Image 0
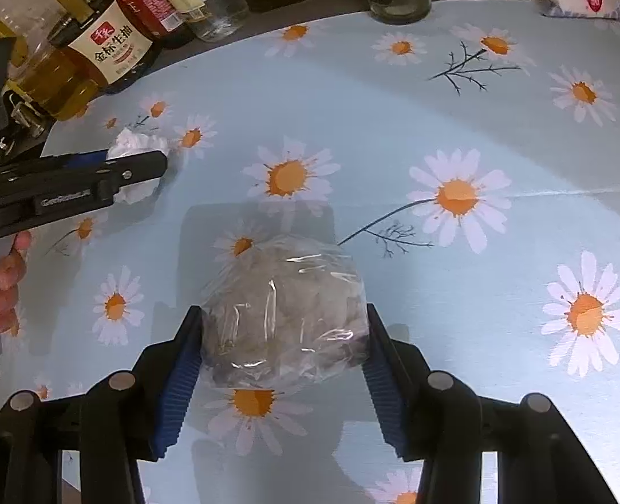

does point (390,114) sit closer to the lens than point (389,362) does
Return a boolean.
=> False
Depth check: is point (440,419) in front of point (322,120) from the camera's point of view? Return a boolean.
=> True
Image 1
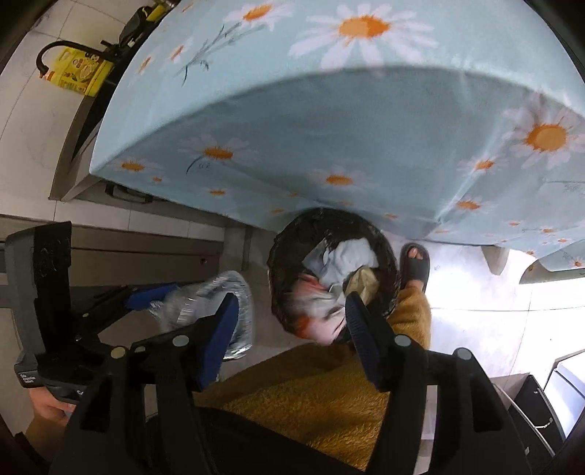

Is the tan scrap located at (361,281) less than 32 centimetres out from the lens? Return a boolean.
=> False
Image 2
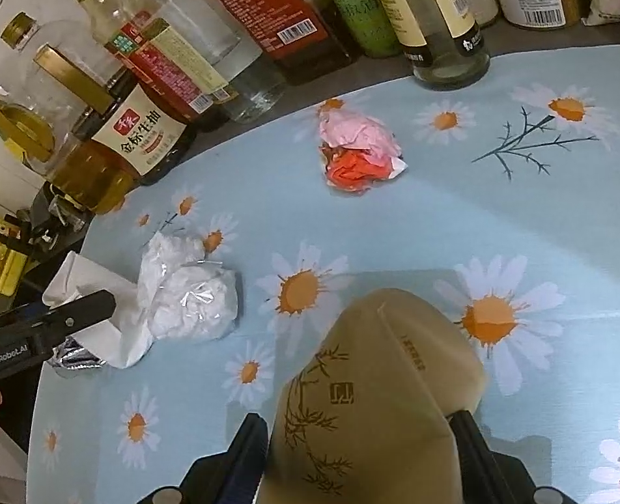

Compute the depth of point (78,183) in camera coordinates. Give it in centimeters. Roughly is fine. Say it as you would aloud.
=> Forty-four centimetres
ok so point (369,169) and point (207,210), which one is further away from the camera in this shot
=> Point (207,210)
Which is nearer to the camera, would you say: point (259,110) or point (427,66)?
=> Point (427,66)
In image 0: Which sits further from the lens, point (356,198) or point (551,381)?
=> Point (356,198)
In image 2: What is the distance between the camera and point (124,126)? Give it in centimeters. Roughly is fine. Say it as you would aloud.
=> Thirty-six centimetres
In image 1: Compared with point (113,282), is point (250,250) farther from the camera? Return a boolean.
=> True
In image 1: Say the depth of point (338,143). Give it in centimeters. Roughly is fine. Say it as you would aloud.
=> Eleven centimetres
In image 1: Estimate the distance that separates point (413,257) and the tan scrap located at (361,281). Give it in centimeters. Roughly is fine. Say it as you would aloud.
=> Forty-nine centimetres
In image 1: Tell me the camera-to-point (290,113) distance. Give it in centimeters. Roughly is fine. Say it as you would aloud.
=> Nine centimetres
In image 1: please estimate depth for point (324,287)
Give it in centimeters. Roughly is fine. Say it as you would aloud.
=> Forty-four centimetres
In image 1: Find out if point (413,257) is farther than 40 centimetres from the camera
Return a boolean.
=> True
